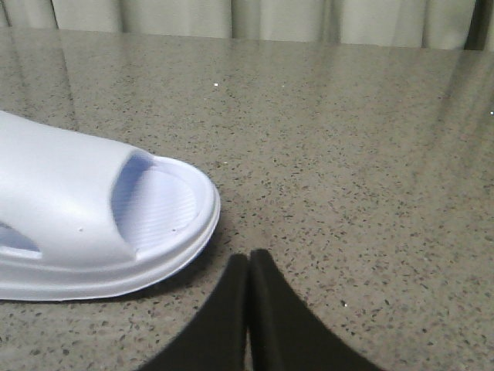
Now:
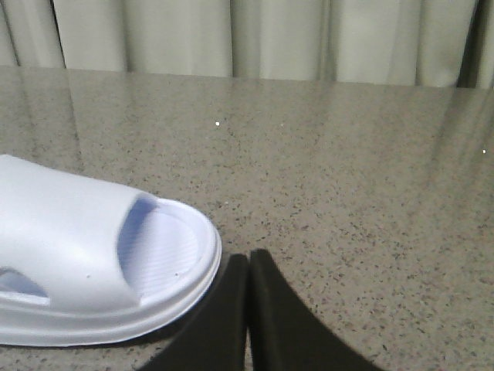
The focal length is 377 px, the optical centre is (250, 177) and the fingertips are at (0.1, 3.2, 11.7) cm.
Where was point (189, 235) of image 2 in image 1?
[187, 192]
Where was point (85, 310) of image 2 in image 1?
[79, 264]
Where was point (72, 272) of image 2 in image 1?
[64, 226]
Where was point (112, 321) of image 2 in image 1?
[107, 276]
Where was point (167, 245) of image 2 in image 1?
[164, 202]
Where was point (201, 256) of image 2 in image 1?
[199, 212]
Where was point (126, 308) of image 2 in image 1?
[121, 263]
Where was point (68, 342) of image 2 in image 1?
[63, 297]
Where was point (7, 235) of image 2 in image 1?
out of view
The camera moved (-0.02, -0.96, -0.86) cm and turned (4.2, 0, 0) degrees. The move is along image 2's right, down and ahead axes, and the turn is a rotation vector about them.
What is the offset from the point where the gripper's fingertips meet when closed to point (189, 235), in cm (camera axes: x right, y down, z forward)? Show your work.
Same point in image 1: (187, 192)
Lens distortion: small
With the camera's turn undone = (187, 192) rotated by (-4.2, 0, 0) degrees = (187, 220)
Parallax in y = 220 - 235 = -15 px
Pixels from centre = 220 - 177 = 43 px
Depth = (focal length · move down - pixels from centre · move ahead) / parallax = (377 · (-0.96) - 43 · (-0.86)) / (-15) = (-361.92 - (-36.98)) / (-15) = -324.94 / (-15) = 21.7 cm
Right of the camera = (x - centre x) · depth / focal length = (189 - 250) · 21.7 / 377 = -3.5 cm
Down from the camera = (y - centre y) · depth / focal length = (235 - 177) · 21.7 / 377 = 3.3 cm
From the fingertips = (right, down, depth) - fingertips = (-3.5, 3.3, 21.7) - (0.1, 3.2, 11.7) = (-3.6, 0.1, 10.0) cm
Is that point where the fingertips would close? no
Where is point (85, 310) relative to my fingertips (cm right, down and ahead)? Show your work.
Same point in image 1: (79, 264)
Lens distortion: small
With the camera's turn undone = (79, 264) rotated by (-4.2, 0, 0) degrees = (76, 294)
Parallax in y = 294 - 310 = -16 px
Pixels from centre = 294 - 177 = 117 px
Depth = (focal length · move down - pixels from centre · move ahead) / parallax = (377 · (-0.96) - 117 · (-0.86)) / (-16) = (-361.92 - (-100.62)) / (-16) = -261.3 / (-16) = 16.3 cm
Right of the camera = (x - centre x) · depth / focal length = (85 - 250) · 16.3 / 377 = -7.1 cm
Down from the camera = (y - centre y) · depth / focal length = (310 - 177) · 16.3 / 377 = 5.8 cm
From the fingertips = (right, down, depth) - fingertips = (-7.1, 5.8, 16.3) - (0.1, 3.2, 11.7) = (-7.2, 2.6, 4.6) cm
Is that point where the fingertips would close? no
